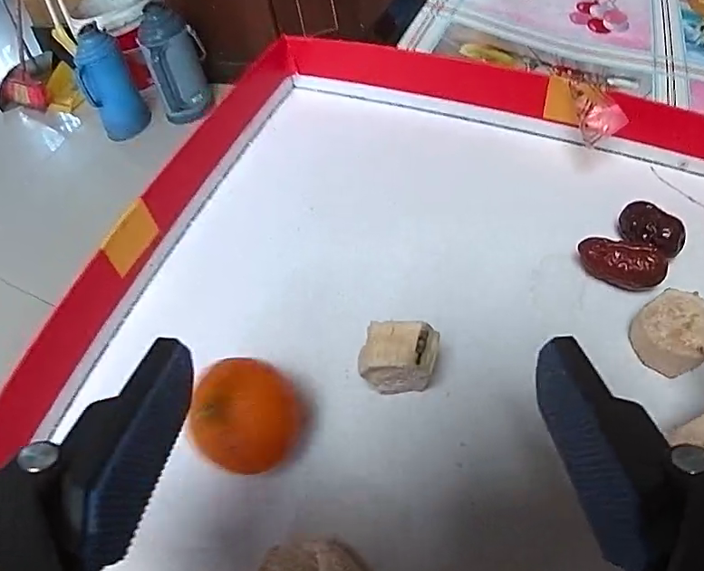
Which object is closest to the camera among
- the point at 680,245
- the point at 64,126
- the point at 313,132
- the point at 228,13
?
the point at 680,245

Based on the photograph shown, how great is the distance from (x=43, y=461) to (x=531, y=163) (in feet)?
0.674

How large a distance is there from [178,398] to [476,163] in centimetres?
16.0

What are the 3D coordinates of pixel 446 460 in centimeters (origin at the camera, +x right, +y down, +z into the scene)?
(2.7, 5.1, 15.4)

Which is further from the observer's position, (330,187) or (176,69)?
(176,69)

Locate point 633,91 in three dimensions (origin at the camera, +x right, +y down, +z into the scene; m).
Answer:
(0.149, -0.098, 0.253)

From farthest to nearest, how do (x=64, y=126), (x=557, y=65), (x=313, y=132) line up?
1. (x=64, y=126)
2. (x=557, y=65)
3. (x=313, y=132)

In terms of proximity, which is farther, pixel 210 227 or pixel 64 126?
pixel 64 126

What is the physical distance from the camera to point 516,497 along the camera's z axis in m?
0.144

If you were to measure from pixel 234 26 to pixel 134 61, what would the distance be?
1.109 ft

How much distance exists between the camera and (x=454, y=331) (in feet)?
0.585

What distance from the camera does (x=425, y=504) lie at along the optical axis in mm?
147

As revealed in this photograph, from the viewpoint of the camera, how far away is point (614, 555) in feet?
0.231

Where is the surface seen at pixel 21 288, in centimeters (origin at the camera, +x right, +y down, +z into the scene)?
(-84.6, 3.4, 125.3)

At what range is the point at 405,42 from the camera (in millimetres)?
282

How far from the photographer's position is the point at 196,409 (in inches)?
5.72

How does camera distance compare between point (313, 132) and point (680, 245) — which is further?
point (313, 132)

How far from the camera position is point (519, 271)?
0.189 metres

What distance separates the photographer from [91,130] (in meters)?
1.614

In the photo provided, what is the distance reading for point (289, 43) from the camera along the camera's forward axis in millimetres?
241

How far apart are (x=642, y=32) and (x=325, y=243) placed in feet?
0.819

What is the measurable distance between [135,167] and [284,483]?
1.483m

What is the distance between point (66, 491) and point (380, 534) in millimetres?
95
